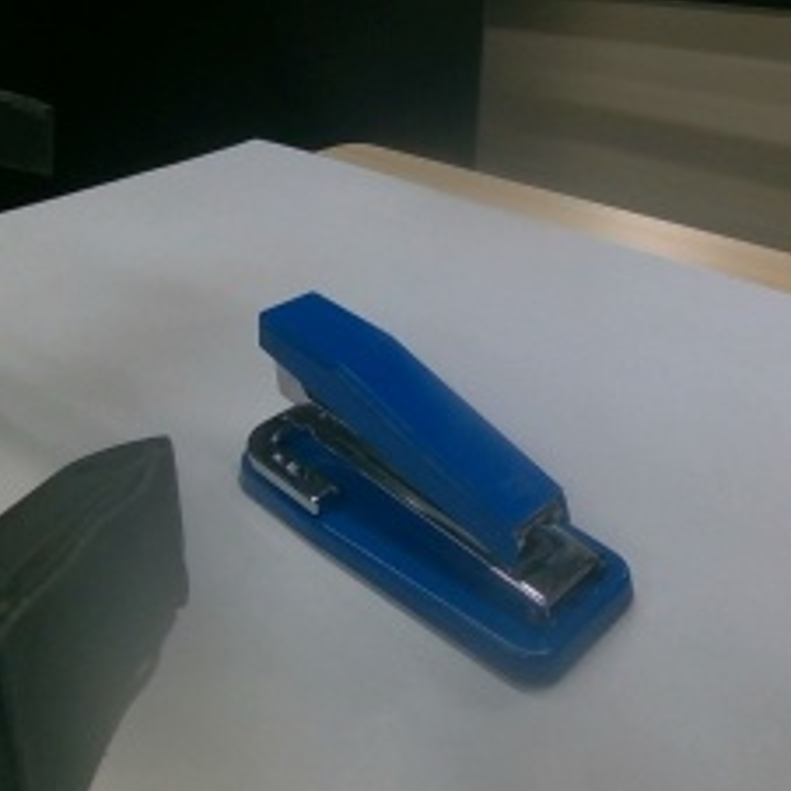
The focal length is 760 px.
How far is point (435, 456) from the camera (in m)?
0.205
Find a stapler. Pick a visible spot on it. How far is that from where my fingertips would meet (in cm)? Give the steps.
Where the fingertips would meet: at (521, 460), depth ≈ 11.2 cm
Stapler: at (383, 467), depth ≈ 23.0 cm
Ahead = object depth − fingertip depth = 23.0 − 11.2 = 11.8 cm
Right of the fingertips ≈ -3.2 cm
Down from the fingertips ≈ 0.9 cm
Straight-line distance = √(ahead² + right² + down²) = √(11.8² + (-3.2)² + 0.9²) = 12.3 cm
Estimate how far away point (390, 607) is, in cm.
21.7
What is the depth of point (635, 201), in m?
1.551
